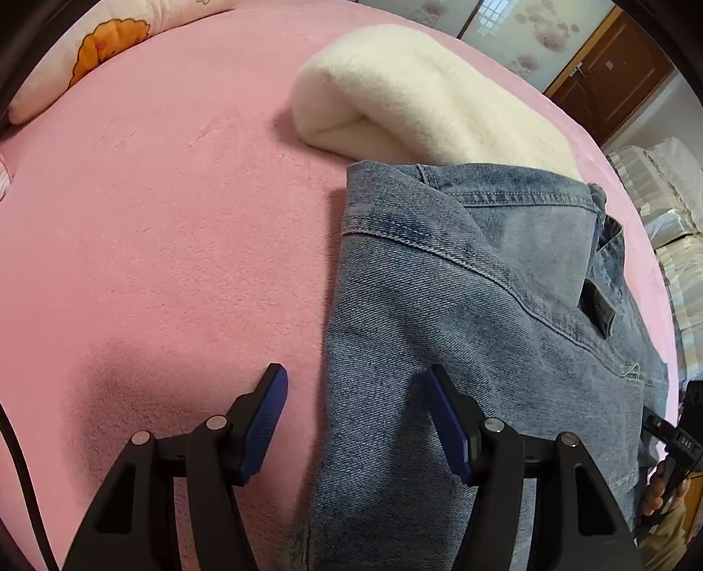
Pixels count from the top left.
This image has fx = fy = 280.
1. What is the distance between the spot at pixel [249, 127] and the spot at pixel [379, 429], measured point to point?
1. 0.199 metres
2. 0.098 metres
1
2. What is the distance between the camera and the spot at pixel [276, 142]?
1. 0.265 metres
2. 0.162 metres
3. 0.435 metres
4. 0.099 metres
2
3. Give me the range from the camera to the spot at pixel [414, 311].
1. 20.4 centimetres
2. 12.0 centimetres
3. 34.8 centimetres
2
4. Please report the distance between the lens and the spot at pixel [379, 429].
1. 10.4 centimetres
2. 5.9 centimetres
1
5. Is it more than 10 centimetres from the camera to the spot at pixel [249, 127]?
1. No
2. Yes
2
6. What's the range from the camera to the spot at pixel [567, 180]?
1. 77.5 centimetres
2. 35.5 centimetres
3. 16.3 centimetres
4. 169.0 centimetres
3
